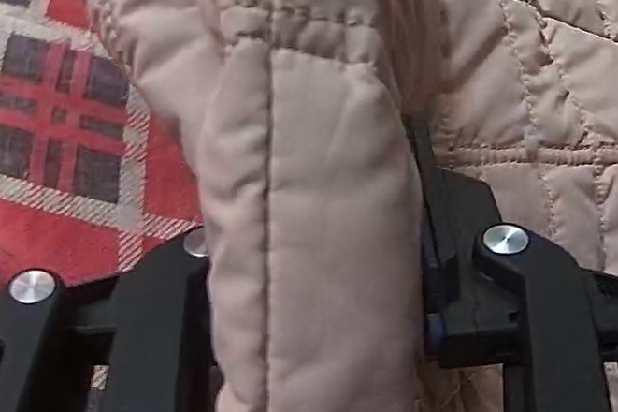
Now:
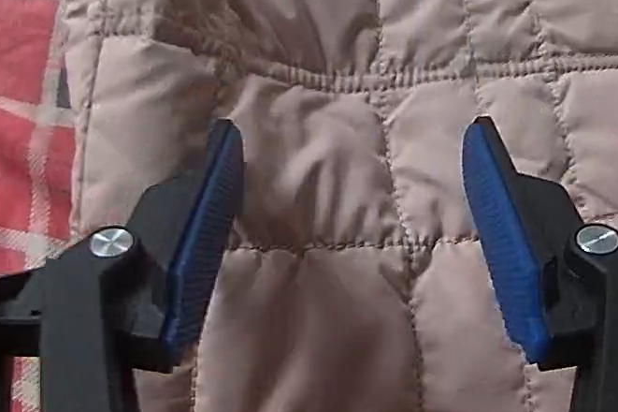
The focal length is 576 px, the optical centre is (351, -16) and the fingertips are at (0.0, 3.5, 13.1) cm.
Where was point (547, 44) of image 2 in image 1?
[593, 134]
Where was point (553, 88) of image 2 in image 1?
[599, 183]
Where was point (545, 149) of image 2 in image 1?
[594, 255]
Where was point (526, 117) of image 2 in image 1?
[582, 217]
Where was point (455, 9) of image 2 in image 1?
[516, 85]
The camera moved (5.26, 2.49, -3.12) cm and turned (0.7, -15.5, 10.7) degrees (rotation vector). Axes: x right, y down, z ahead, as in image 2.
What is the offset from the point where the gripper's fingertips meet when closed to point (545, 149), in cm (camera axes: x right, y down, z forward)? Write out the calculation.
Match in image 1: (594, 255)
Lens distortion: too large to triangulate
Depth by eye ≈ 15.4 cm
Right of the camera ≈ 5.6 cm
Down from the camera ≈ 4.7 cm
From the fingertips = (right, down, depth) − fingertips = (5.6, 4.7, 15.4) − (0.0, 3.5, 13.1) = (5.6, 1.2, 2.3) cm
Between the fingers? no
